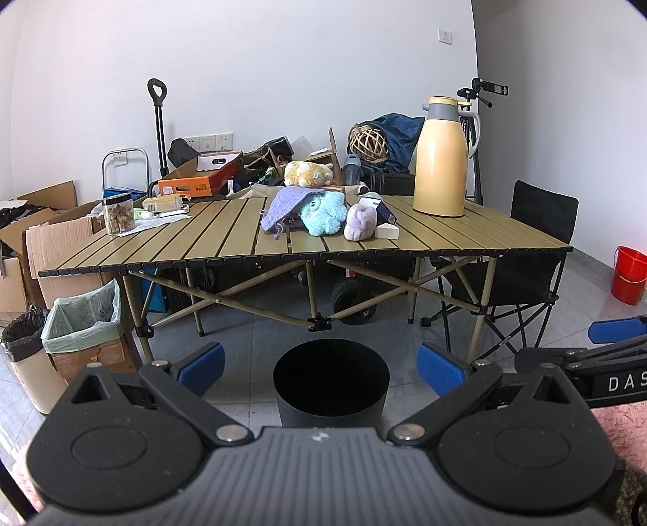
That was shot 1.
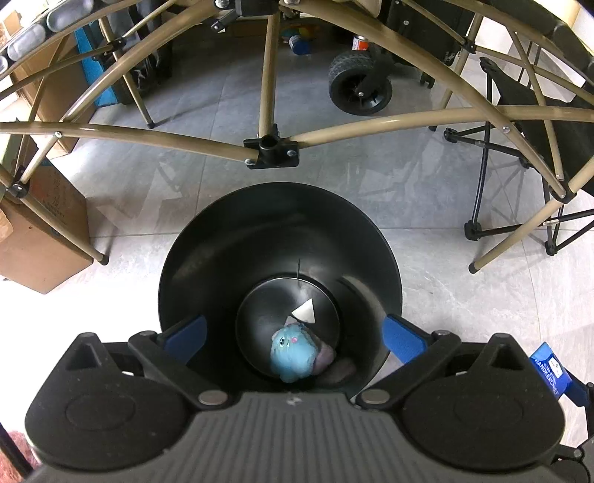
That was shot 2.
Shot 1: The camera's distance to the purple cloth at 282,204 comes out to 0.567m.
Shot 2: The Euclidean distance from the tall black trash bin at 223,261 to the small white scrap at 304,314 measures 0.202m.
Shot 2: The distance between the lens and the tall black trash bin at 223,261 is 0.334m.
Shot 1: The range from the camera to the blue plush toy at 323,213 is 0.545m.
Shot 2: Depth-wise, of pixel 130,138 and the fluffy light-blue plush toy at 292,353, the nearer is pixel 130,138.
